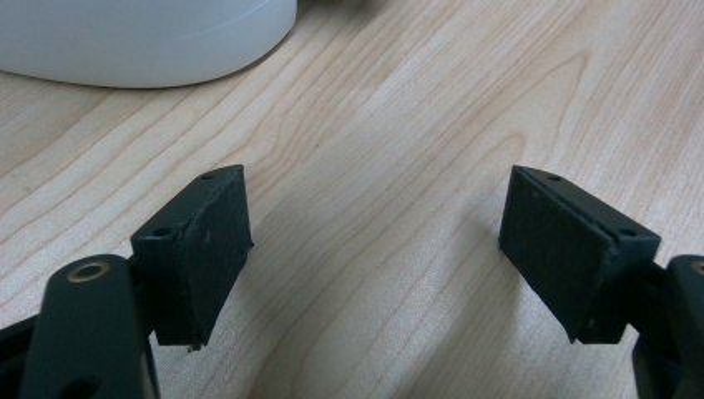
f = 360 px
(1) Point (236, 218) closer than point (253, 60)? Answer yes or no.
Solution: yes
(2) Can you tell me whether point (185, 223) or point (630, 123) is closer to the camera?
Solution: point (185, 223)
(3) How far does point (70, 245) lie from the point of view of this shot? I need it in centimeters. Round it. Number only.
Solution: 10
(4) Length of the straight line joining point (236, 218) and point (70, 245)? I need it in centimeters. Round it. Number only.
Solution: 6
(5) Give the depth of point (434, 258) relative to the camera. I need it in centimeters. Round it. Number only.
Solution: 10
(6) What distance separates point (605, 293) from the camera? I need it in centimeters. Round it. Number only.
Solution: 6
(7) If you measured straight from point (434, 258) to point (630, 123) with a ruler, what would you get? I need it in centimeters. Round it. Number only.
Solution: 9
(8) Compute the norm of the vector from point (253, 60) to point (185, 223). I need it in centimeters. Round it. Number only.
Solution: 8
